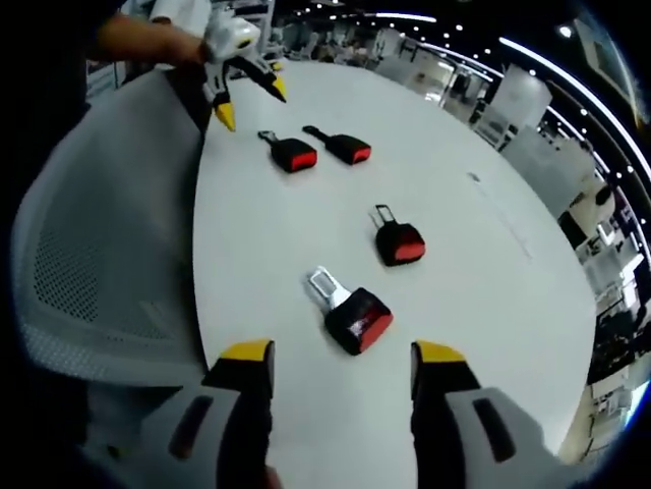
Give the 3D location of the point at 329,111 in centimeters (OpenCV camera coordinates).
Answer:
(-0.5, -35.8, 48.6)

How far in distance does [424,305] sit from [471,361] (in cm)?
9.6

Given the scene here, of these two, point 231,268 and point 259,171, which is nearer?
point 231,268

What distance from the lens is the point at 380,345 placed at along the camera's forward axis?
18.5cm

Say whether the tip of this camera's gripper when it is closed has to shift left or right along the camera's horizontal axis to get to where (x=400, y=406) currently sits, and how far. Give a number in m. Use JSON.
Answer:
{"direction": "right", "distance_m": 0.060}

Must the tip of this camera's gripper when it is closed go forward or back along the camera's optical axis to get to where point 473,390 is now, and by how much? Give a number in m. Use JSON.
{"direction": "back", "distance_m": 0.072}

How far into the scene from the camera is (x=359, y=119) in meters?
0.48

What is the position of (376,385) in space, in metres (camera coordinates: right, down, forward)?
(0.042, 0.125, 0.162)

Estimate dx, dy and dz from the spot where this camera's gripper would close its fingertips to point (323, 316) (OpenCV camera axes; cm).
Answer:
(-1.0, 0.2, 6.8)

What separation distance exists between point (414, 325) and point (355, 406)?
0.337 ft

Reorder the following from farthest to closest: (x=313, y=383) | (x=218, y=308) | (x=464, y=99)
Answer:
(x=464, y=99), (x=218, y=308), (x=313, y=383)

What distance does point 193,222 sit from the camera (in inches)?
8.78

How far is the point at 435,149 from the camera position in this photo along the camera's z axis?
18.94 inches

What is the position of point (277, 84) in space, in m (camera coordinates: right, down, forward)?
(-0.086, -0.263, 0.265)

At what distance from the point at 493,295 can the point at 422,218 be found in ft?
0.54

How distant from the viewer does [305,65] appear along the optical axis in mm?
1017

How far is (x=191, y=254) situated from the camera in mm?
219

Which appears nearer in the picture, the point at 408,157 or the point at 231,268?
the point at 231,268

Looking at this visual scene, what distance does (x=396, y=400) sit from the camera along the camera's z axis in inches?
6.11

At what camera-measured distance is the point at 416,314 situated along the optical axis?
210mm

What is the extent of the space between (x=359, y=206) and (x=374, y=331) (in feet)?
0.56

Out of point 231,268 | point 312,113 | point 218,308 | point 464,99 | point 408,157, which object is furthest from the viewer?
point 464,99

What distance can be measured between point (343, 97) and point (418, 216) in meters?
0.56

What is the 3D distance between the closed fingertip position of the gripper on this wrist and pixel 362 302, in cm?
6.5

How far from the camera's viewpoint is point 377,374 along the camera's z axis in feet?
0.55

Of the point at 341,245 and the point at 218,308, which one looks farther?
the point at 341,245

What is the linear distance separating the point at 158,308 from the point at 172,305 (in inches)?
0.89
